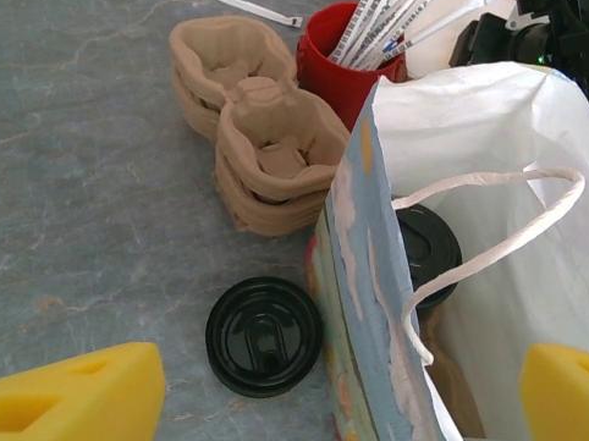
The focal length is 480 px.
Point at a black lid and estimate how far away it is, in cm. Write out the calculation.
Pixel: (263, 330)
Opposite edges: (220, 378), (306, 293)
Size in the image = √((306 - 220)² + (378 - 293)²) = 121 px
Physical size ≈ 9.2 cm
Distance = focal length × physical size / size in the image = 480 × 9.2 / 121 = 36.5 cm
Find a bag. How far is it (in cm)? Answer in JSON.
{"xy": [469, 138], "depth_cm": 32.0}
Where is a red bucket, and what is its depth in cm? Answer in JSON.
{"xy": [345, 88], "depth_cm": 46.3}
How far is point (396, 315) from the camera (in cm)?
21.3
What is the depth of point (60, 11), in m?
0.55
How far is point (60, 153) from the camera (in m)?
0.47
